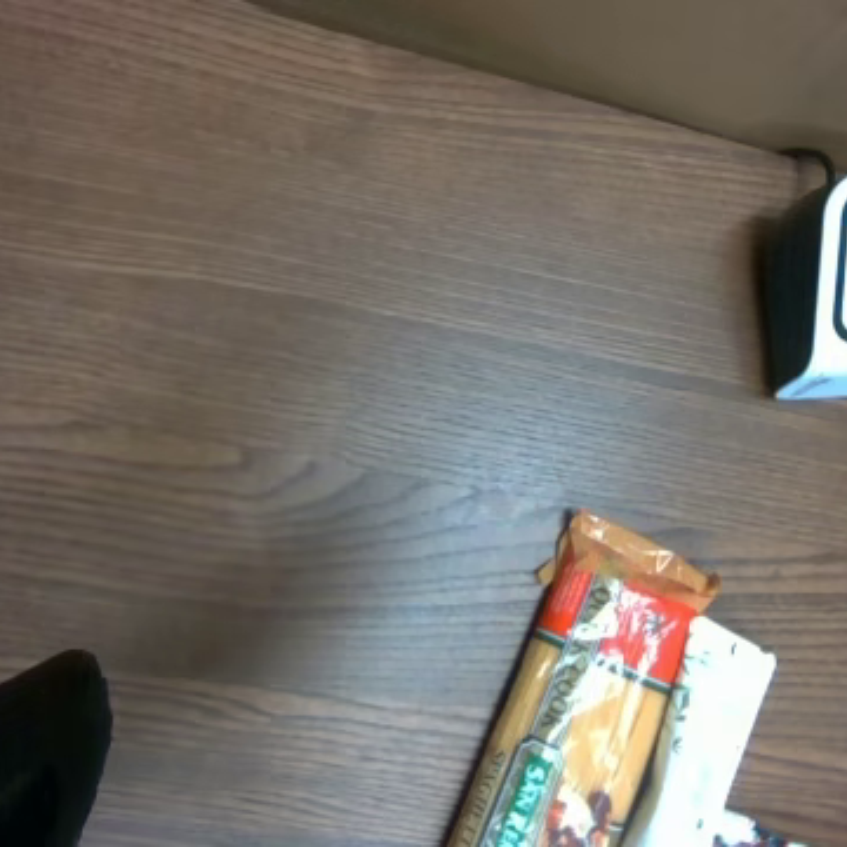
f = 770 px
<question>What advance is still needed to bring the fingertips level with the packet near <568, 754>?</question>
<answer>8 inches.</answer>
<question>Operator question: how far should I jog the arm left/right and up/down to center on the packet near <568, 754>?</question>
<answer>Right: 1 inch; down: 10 inches.</answer>
